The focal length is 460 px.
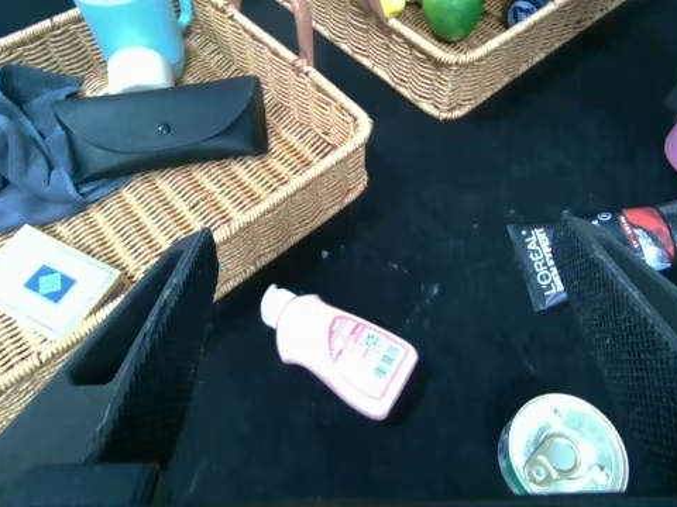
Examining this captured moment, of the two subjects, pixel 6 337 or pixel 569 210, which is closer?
pixel 6 337

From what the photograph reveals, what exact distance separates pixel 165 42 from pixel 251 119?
0.118 metres

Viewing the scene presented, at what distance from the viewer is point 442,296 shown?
0.344 m

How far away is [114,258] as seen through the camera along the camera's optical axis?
363mm

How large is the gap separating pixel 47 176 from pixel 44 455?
37.7 cm

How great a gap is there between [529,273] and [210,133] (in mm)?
284

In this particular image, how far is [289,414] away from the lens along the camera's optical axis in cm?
30.5

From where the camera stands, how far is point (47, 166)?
1.242ft

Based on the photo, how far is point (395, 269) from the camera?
0.358m

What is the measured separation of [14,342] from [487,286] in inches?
13.79

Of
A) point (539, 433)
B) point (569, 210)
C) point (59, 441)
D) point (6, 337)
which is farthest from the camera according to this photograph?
point (569, 210)

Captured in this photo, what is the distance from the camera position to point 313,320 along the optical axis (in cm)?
30.8

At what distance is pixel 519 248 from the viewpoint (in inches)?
14.21

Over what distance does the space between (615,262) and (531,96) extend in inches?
16.11

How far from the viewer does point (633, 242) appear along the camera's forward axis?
0.322 metres

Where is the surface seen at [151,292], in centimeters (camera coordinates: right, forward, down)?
(-3.9, 9.7, 0.8)

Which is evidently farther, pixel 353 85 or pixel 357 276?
pixel 353 85

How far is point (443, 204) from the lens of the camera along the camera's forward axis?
1.270 feet

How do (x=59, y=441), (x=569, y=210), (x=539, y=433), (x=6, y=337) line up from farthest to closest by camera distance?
1. (x=569, y=210)
2. (x=6, y=337)
3. (x=539, y=433)
4. (x=59, y=441)

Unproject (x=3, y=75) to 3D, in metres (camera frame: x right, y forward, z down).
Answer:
(-0.294, 0.401, -0.157)

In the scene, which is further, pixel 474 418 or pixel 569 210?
pixel 569 210

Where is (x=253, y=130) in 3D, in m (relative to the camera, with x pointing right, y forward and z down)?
(-0.075, 0.401, -0.108)

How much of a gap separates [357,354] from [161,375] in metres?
0.215
